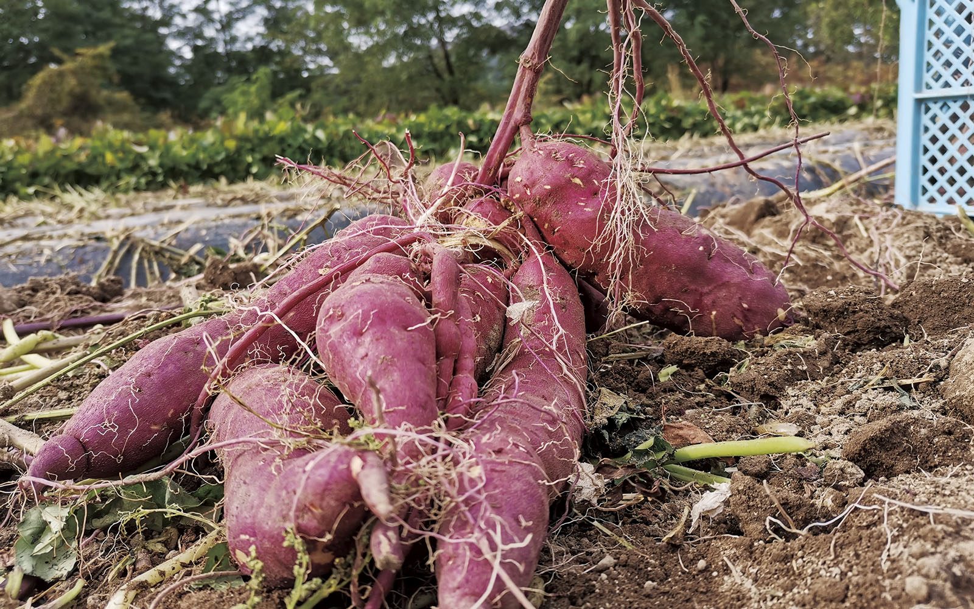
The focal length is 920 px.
> Say the depth of the sweet potato near 183,370. (Unit: cm) Just the number.
42.1
> In three-dimensional space, how far apart are the sweet potato near 183,370 and the severed vine stalk near 730,451 in cm? Just the number.
24.6
> Let me know the depth of the severed vine stalk near 730,451. (Unit: cm) Just the number.
38.7
